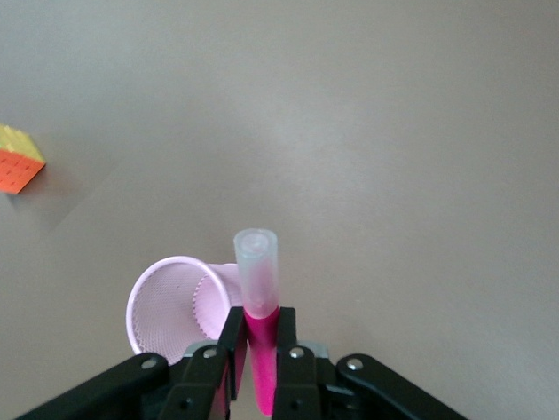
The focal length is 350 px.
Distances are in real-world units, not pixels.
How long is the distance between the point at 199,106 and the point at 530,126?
1.097 feet

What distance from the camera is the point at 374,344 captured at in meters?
0.306

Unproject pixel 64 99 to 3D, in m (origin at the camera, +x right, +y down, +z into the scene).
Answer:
(-0.292, -0.149, 0.467)

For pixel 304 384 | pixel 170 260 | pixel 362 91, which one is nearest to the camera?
pixel 304 384

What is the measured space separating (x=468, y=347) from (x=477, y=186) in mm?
139

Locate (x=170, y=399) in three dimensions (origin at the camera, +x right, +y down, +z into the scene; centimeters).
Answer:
(-2.9, 5.0, 8.9)

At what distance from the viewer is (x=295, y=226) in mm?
345

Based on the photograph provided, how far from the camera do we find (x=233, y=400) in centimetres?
13.1

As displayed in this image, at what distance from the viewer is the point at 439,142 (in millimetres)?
318

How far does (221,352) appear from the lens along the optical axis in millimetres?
120

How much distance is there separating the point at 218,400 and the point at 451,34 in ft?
1.221

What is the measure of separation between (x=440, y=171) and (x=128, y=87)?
382 millimetres

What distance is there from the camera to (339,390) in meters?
0.106

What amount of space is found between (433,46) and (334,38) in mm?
100

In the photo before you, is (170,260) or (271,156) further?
(271,156)

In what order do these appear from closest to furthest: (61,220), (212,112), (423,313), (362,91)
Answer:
(423,313) < (362,91) < (212,112) < (61,220)

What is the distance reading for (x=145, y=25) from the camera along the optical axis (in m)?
0.446

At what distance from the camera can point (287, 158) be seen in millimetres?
360

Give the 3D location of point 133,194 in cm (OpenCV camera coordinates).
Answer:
(-17.3, -1.9, 40.9)

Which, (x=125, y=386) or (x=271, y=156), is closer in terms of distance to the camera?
(x=125, y=386)

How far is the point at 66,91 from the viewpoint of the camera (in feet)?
1.535

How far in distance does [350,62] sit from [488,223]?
20.7 centimetres

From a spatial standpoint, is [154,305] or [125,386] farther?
[154,305]
